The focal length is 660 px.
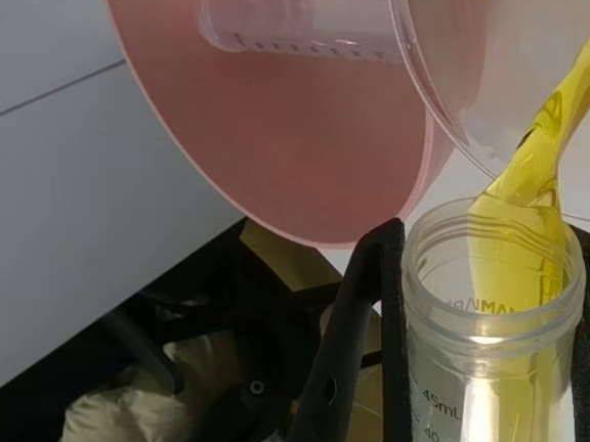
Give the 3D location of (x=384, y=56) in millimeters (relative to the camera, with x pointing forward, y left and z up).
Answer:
(227, -31, 56)

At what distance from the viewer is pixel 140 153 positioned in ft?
1.82

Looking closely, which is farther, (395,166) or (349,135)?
(349,135)

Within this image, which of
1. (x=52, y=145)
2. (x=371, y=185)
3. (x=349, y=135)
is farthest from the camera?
(x=52, y=145)

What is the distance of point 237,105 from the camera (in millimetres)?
292

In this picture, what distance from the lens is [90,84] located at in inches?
17.34

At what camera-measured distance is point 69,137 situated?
0.47m

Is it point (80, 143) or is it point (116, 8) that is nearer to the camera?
point (116, 8)

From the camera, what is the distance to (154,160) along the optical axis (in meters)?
0.58

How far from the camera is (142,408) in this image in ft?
3.63

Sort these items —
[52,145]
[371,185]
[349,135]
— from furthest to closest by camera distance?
[52,145] → [349,135] → [371,185]

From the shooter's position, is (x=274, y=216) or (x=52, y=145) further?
(x=52, y=145)

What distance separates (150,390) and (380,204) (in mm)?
946

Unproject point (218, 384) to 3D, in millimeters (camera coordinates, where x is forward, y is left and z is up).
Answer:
(1172, 126, -283)

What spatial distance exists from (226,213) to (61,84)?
417 millimetres

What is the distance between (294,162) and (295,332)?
98.3 cm

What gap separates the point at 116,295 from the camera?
74.8 cm

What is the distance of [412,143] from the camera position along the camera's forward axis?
265 mm

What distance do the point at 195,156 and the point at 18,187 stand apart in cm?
22.8

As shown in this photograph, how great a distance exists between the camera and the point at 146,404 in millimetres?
1108

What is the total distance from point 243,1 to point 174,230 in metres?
0.50

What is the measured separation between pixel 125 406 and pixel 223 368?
166 millimetres

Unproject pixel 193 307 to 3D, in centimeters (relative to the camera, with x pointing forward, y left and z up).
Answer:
(108.2, 15.3, -13.8)
